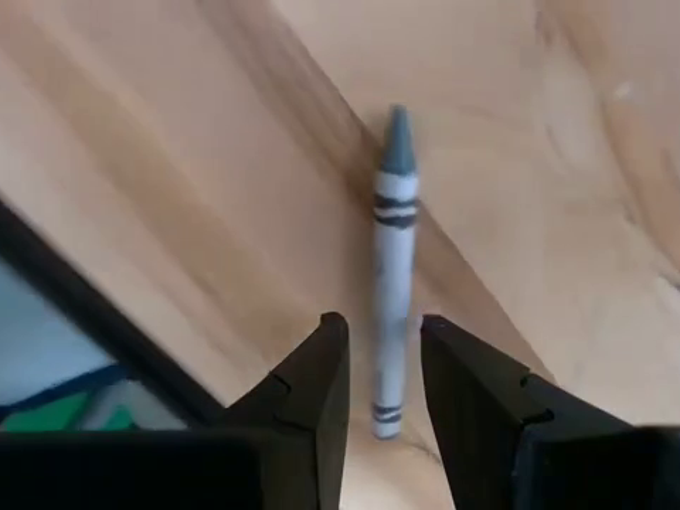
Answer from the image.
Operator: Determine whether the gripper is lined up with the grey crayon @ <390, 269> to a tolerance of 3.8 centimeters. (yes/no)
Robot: yes
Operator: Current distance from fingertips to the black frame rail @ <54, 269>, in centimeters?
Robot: approx. 10.2 centimeters
